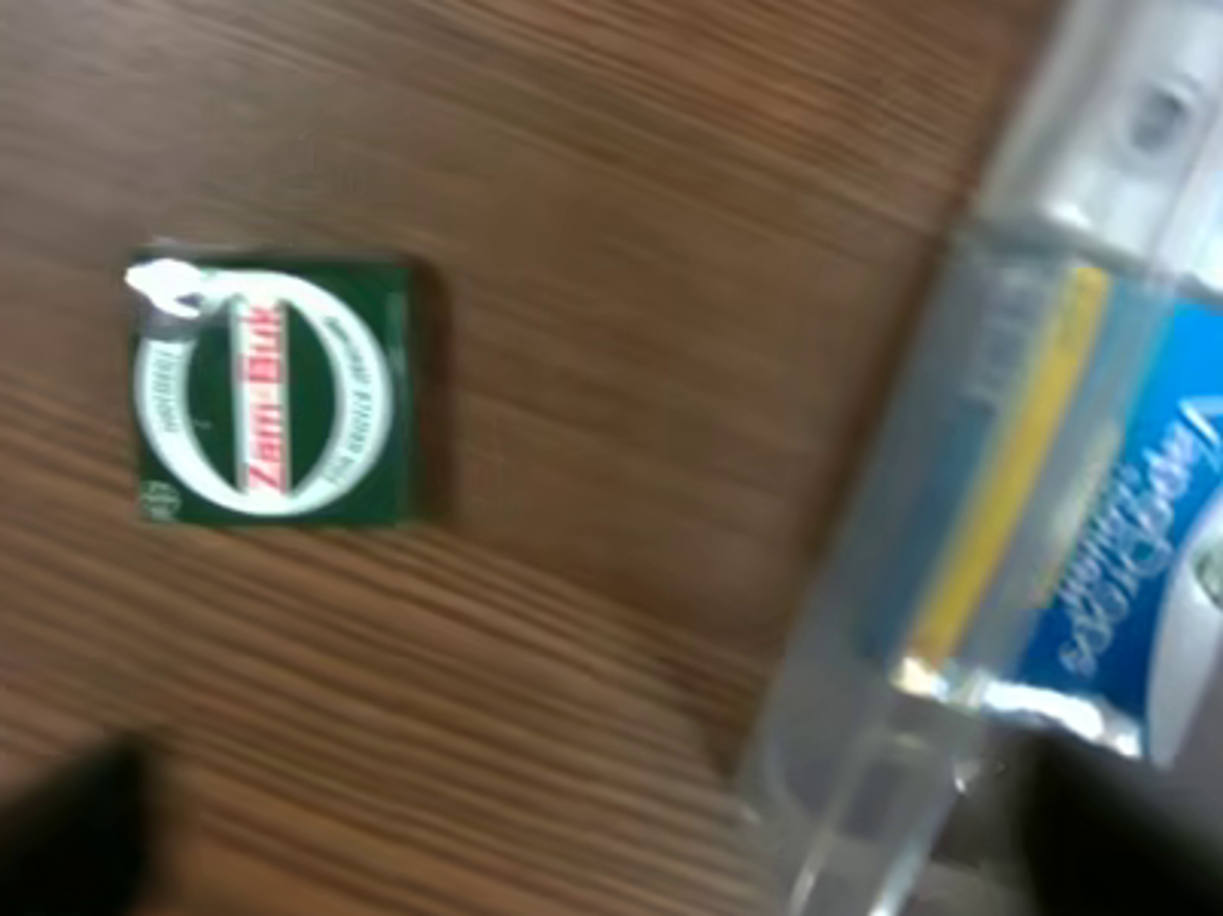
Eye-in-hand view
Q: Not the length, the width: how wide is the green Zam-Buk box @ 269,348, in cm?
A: 6.1 cm.
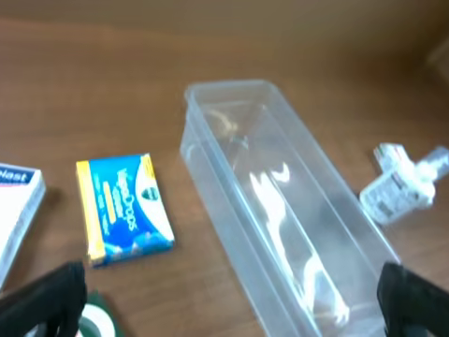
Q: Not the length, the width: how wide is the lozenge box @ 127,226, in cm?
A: 7.7 cm.
